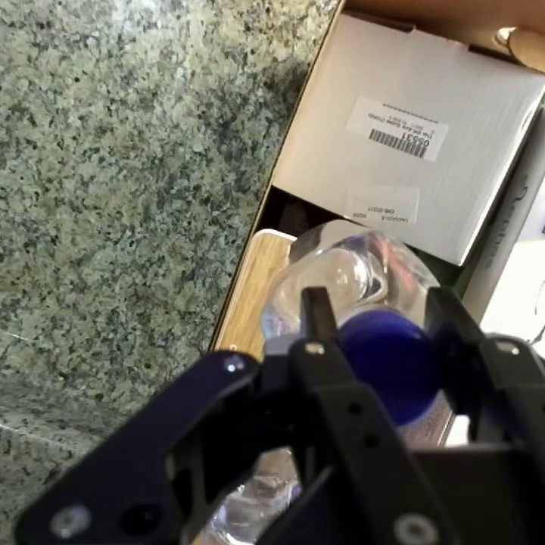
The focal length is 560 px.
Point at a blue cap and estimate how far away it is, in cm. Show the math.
Pixel: (384, 343)
Edges: (356, 315), (431, 404)
Apparent size = √((431 - 356)² + (404 - 315)²) = 116 px
True size ≈ 3.1 cm
Distance from the camera = focal length × true size / apparent size = 560 × 3.1 / 116 = 15.0 cm
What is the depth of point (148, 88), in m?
0.549
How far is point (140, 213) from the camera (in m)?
0.556
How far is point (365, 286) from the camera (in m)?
0.183
